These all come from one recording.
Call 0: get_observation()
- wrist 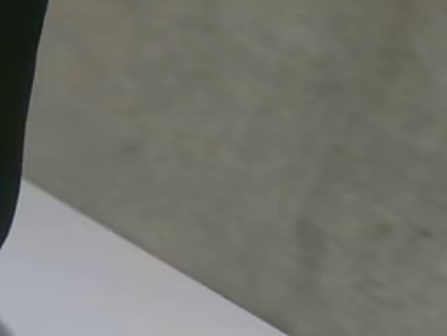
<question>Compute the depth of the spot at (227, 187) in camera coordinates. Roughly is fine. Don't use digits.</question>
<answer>Seventy-six centimetres.</answer>
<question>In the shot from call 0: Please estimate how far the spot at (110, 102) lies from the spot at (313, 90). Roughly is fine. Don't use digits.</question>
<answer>Twenty-five centimetres.</answer>
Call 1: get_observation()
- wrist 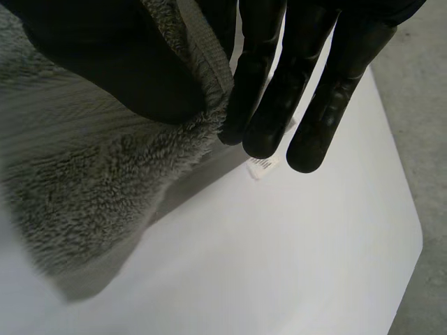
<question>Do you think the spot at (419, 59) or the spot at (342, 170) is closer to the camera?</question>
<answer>The spot at (342, 170).</answer>
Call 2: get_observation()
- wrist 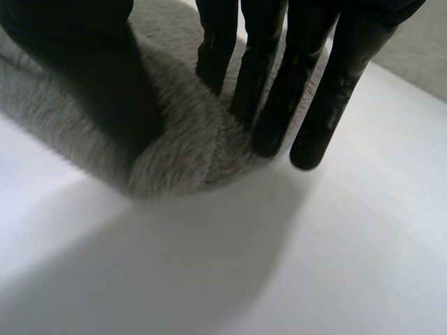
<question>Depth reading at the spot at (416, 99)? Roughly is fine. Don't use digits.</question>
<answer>Fifty centimetres.</answer>
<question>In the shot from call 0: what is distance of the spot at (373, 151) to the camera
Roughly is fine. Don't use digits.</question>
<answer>Sixty-eight centimetres.</answer>
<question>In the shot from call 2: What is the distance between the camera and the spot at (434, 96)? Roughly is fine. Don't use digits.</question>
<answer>Fifty-six centimetres.</answer>
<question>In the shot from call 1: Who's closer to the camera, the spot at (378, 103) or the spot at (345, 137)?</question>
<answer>The spot at (345, 137).</answer>
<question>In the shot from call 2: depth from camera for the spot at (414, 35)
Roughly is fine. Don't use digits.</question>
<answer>Fifty-five centimetres.</answer>
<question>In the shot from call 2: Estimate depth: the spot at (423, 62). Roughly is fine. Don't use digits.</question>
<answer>Fifty-six centimetres.</answer>
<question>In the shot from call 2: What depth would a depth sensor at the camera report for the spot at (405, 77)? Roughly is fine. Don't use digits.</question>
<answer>Fifty-eight centimetres.</answer>
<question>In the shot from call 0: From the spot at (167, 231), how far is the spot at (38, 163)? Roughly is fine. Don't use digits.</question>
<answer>Twenty centimetres.</answer>
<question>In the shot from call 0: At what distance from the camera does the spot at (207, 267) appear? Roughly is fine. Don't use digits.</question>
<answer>Seventy-seven centimetres.</answer>
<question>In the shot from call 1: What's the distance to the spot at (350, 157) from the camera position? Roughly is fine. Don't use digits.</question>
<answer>Forty-six centimetres.</answer>
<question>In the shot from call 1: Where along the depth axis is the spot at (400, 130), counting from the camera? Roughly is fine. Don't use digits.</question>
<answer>Fifty-nine centimetres.</answer>
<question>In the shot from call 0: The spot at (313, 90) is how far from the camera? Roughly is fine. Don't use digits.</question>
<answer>Seventy-one centimetres.</answer>
